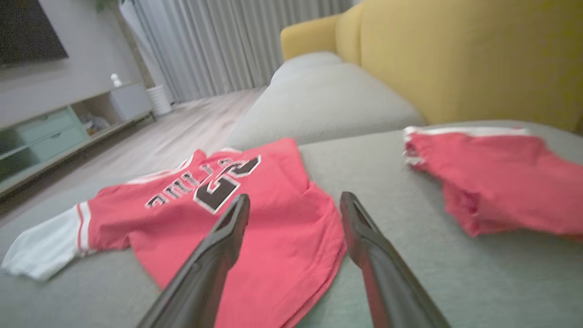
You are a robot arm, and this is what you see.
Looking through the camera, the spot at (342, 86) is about 81 cm away.
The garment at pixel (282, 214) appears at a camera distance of 23 cm.
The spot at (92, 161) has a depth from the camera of 195 cm.
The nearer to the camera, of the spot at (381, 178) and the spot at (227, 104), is the spot at (381, 178).
